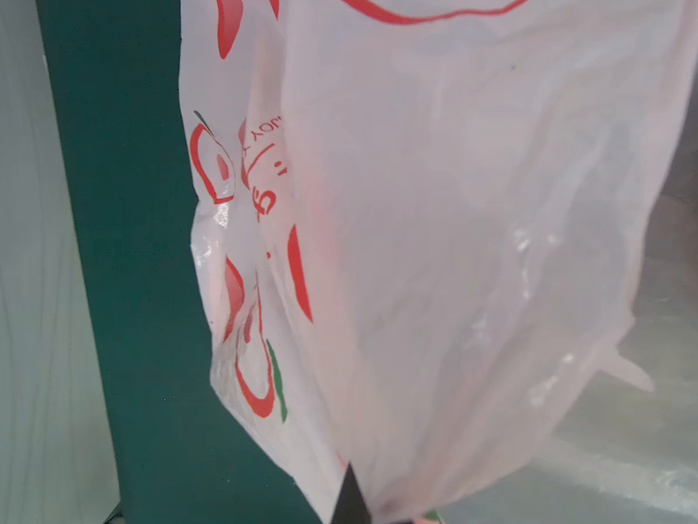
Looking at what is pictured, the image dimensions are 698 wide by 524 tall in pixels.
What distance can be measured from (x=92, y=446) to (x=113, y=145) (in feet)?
0.937

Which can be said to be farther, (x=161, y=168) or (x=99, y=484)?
(x=99, y=484)

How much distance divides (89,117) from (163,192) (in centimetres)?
10.3

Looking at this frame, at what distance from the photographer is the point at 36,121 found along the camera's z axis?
38.4 cm

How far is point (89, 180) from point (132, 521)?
33.0 cm

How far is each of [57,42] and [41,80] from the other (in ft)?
0.125

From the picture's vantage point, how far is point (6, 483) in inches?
13.65

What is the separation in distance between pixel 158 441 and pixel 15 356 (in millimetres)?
143

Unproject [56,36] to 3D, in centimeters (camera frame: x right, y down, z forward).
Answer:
(-26.9, -19.4, 37.4)

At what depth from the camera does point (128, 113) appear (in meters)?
0.355

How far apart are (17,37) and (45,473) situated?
0.382 m

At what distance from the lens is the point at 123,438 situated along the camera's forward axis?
15.99 inches

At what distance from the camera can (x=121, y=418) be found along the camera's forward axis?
404 millimetres

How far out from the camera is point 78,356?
0.403m

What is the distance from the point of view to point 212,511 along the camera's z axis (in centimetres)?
37.7

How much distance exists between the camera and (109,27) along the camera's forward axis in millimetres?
352

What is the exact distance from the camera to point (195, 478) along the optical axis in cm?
37.9

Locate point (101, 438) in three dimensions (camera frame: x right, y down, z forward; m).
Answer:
(-0.260, 0.174, 0.419)

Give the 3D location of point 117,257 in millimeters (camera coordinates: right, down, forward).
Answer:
(-217, -3, 377)
